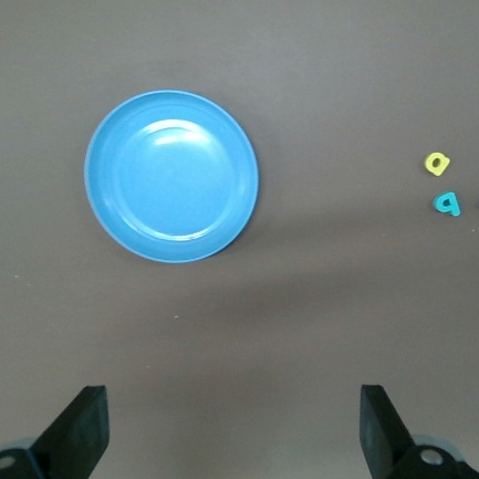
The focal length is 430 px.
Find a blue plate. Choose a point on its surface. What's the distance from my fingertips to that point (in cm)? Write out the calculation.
Where the fingertips would meet: pixel (235, 394), depth ≈ 16.4 cm
Blue plate: pixel (172, 173), depth ≈ 50.9 cm
Ahead = object depth - fingertip depth = 50.9 - 16.4 = 34.5 cm
Right of the fingertips ≈ -9.7 cm
Down from the fingertips ≈ -13.3 cm
Distance = √(ahead² + right² + down²) = √(34.5² + (-9.7)² + (-13.3)²) = 38.2 cm
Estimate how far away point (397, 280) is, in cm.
54.7
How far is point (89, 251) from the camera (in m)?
0.534
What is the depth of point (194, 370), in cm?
56.9
